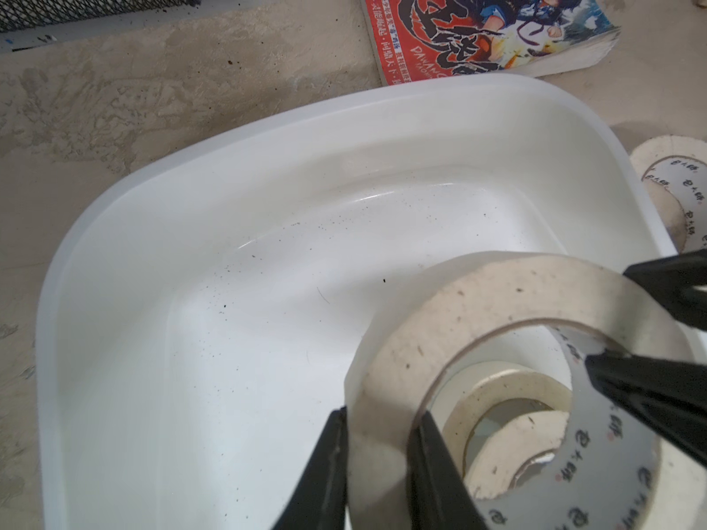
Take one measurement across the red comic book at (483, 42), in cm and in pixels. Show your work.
Physical size ≈ 20.7 cm
Edge pixels: (372, 42), (615, 42)
Size in pixels = 615 − 372 = 243 px
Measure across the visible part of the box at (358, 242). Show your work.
Physical size ≈ 31.3 cm
Edge pixels: (40, 459), (573, 96)
Size in pixels = √((573 − 40)² + (459 − 96)²) = 645 px
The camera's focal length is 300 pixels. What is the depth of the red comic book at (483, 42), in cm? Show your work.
Depth = focal length × physical size / size in pixels = 300 × 20.7 / 243 = 25.6 cm
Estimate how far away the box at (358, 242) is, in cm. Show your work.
Depth = focal length × physical size / size in pixels = 300 × 31.3 / 645 = 14.6 cm
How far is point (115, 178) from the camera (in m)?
0.24
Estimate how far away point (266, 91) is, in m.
0.26
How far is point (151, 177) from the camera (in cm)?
15.6
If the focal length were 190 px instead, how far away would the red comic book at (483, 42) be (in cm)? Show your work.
Depth = focal length × physical size / size in pixels = 190 × 20.7 / 243 = 16.2 cm
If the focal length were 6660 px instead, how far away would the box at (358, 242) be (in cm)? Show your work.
Depth = focal length × physical size / size in pixels = 6660 × 31.3 / 645 = 323.2 cm
